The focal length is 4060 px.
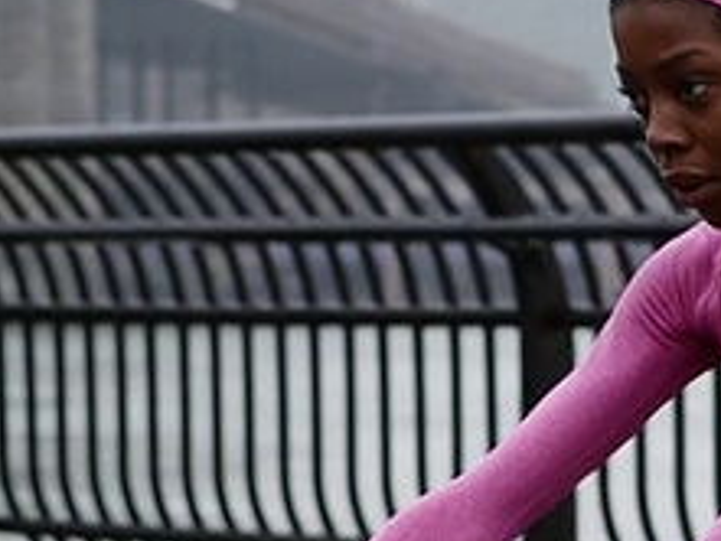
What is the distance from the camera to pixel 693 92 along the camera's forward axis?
3.08 m

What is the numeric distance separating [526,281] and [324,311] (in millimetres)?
841

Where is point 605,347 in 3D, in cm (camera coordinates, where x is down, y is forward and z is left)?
(7, 345, -21)

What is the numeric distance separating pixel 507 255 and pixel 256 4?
69072 mm

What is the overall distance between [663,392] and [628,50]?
44 centimetres

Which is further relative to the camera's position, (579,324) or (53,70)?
(53,70)

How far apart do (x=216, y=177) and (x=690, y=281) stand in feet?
17.6

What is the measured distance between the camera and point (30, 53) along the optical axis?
77224mm

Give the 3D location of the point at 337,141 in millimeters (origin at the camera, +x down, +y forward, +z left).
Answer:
(-262, 8283, 46)

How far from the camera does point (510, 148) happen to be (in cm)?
782

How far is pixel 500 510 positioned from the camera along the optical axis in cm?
346

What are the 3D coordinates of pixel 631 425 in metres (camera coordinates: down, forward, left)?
(0.13, 3.45, -0.23)

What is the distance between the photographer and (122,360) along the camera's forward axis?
30.7 ft

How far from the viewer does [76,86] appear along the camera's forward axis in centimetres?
7661

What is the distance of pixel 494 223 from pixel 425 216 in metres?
0.23

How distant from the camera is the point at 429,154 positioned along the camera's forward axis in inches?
318

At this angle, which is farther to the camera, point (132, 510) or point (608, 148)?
point (132, 510)

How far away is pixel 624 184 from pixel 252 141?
1.07 meters

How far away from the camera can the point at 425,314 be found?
8.24 metres

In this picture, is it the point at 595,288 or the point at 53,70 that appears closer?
the point at 595,288

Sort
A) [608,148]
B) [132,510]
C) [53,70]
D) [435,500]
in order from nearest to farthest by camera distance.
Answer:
[435,500], [608,148], [132,510], [53,70]

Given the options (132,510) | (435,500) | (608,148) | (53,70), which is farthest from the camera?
(53,70)

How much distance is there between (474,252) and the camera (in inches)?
319
